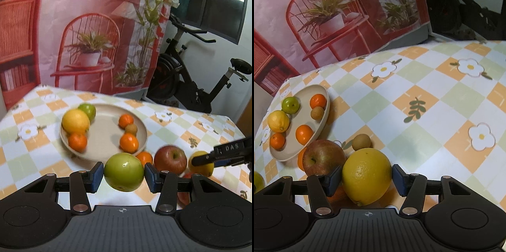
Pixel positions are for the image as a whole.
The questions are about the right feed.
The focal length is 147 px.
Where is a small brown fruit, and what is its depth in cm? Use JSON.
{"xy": [361, 141], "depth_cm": 20.5}
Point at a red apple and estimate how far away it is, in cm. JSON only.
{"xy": [323, 156], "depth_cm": 17.8}
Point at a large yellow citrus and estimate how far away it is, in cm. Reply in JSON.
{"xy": [366, 176], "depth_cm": 12.4}
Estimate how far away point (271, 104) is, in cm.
49.1
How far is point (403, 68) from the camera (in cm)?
27.2
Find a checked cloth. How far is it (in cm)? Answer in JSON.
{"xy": [432, 106], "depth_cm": 20.5}
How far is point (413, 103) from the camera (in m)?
0.223
